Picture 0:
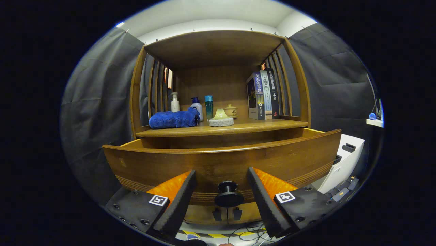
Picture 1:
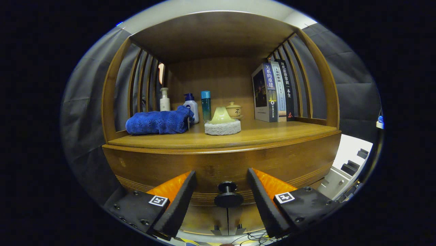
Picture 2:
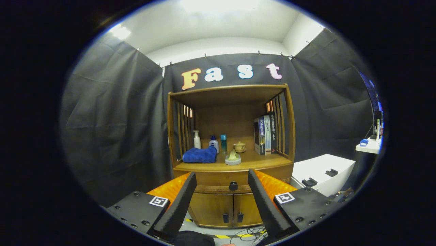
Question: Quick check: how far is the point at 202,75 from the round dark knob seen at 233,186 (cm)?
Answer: 166.4

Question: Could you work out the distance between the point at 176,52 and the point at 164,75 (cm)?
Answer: 71.2

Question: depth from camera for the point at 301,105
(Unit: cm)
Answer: 126.8

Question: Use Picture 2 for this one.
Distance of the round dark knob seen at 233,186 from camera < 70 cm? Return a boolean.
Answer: True

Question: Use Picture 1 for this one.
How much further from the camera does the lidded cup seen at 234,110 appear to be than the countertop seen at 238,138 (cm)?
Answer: 29.4

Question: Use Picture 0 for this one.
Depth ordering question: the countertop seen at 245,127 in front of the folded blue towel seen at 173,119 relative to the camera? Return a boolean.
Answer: True

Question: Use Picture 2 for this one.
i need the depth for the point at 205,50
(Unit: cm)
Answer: 155.3

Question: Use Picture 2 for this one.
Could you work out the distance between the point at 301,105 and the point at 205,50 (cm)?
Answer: 190.8

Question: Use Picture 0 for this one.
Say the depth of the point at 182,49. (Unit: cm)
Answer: 37.0

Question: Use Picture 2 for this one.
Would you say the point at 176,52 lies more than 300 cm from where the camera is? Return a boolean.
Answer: False

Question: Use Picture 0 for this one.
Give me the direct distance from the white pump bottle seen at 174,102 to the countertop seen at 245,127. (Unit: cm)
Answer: 46.3

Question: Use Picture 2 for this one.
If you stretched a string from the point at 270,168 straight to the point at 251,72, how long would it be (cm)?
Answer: 153.6

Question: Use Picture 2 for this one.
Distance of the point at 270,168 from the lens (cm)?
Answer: 42.8

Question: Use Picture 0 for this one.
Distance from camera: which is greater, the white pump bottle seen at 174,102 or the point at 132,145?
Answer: white pump bottle seen at 174,102

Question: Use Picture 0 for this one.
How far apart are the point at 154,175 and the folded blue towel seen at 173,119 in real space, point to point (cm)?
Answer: 24.9

